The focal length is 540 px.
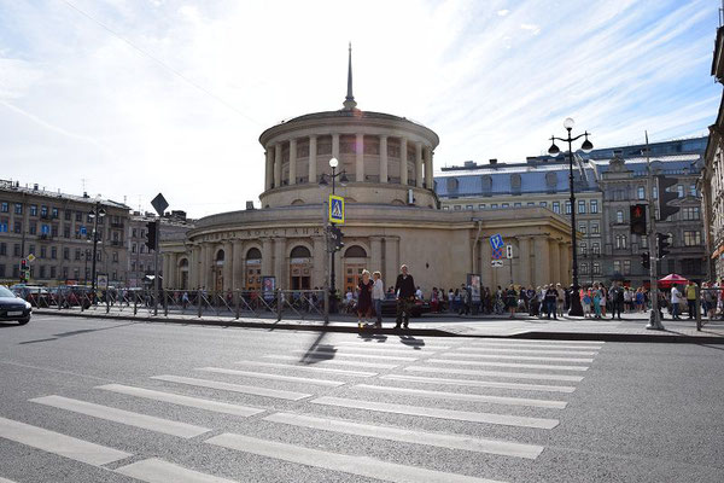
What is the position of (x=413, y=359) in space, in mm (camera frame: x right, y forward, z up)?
(1018, 10789, -2335)

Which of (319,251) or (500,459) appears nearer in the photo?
(500,459)

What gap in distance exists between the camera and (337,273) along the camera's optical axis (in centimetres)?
3547

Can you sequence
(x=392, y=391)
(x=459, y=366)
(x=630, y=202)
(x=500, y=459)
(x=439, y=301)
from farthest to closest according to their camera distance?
(x=630, y=202)
(x=439, y=301)
(x=459, y=366)
(x=392, y=391)
(x=500, y=459)

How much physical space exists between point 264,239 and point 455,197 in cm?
4785

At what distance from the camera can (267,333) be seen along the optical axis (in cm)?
1722

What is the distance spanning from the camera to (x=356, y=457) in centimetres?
481

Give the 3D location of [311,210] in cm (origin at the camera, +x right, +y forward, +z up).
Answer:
(-329, 3569, 202)

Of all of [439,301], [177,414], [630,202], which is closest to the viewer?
[177,414]

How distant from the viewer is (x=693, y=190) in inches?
2820

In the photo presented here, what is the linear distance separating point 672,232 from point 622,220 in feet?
20.7

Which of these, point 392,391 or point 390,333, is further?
point 390,333

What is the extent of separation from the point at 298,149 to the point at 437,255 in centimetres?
1689

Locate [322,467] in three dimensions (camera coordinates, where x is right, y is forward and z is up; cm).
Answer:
(-33, 455, -189)

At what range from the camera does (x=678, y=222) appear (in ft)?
232

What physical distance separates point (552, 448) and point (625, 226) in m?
74.6

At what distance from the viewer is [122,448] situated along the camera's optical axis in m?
5.09

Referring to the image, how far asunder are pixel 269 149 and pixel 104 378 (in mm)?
41829

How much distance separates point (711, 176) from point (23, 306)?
5484 centimetres

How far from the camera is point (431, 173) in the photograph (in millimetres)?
51219

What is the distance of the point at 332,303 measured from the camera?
2733 cm

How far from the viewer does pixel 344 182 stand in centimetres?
3005

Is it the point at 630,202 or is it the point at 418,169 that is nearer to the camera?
the point at 418,169
